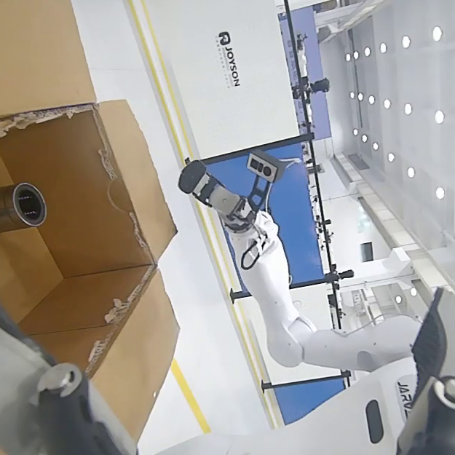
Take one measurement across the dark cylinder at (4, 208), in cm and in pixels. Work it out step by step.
Real span ≈ 4.8 cm
Opposite edges: (0, 187), (9, 231)
Span in the image = √((9 − 0)² + (231 − 187)²) = 45 px
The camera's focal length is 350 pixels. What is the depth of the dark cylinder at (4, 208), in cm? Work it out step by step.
Depth = focal length × real span ÷ span in the image = 350 × 4.8 ÷ 45 = 37.3 cm
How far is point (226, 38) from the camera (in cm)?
259.8
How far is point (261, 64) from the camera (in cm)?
269.1
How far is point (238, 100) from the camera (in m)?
2.83
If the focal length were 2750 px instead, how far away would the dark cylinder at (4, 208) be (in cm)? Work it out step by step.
Depth = focal length × real span ÷ span in the image = 2750 × 4.8 ÷ 45 = 293.3 cm
